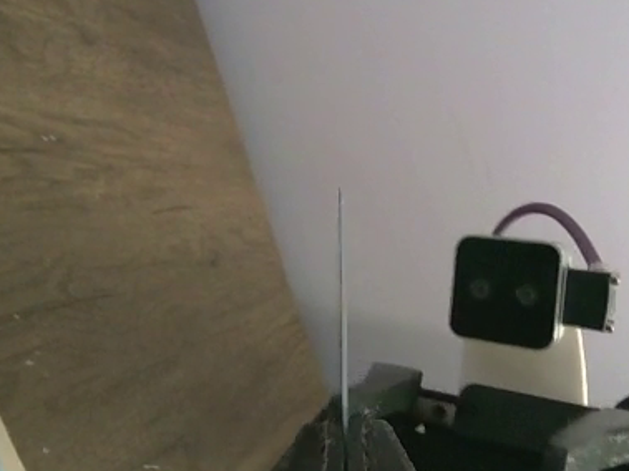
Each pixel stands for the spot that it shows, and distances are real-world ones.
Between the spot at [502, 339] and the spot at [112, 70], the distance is 433 mm.
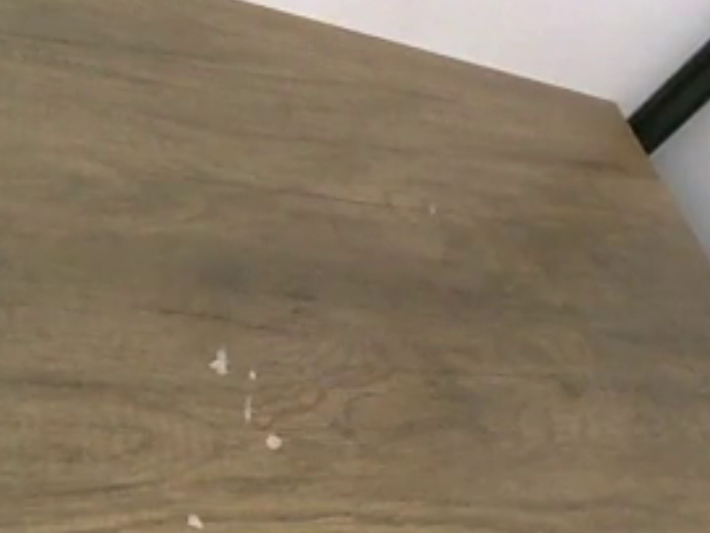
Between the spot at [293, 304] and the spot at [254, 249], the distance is 36 mm.
